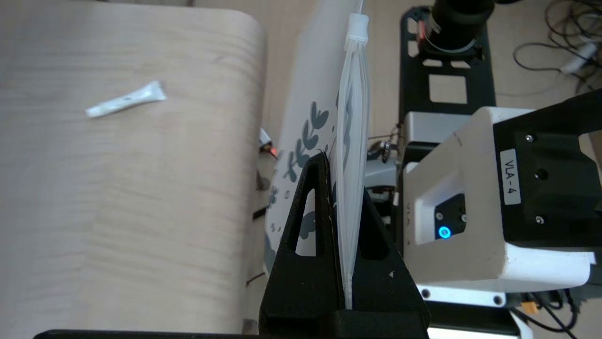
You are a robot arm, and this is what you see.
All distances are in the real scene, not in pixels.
Q: Compute the norm of the vector from pixel (221, 151) to pixel (434, 197). Reply in plain English.
A: They're about 0.264 meters apart.
Q: How far into the scene is pixel (221, 151), counting from the camera? Reply in plain English.
A: I'd say 0.299 meters.
Q: What's the camera's distance to pixel (59, 193)? Reply in plain English.
A: It's roughly 0.281 meters from the lens.
Q: what depth is pixel (571, 232) at
Reply in plain English.
A: 0.184 meters, roughly.
Q: Could you estimate how far pixel (229, 80) is from the camera? Reply in plain English.
A: It's 0.323 meters away.
Q: which of pixel (79, 31) and pixel (3, 292) does the camera see from farther away
Reply in plain English.
A: That's pixel (79, 31).
Q: what is distance between pixel (3, 292) and pixel (229, 80)
Reply in plain English.
A: It's about 0.273 meters.
Q: Estimate depth: pixel (434, 197). Reply in plain English.
A: Approximately 0.383 meters.
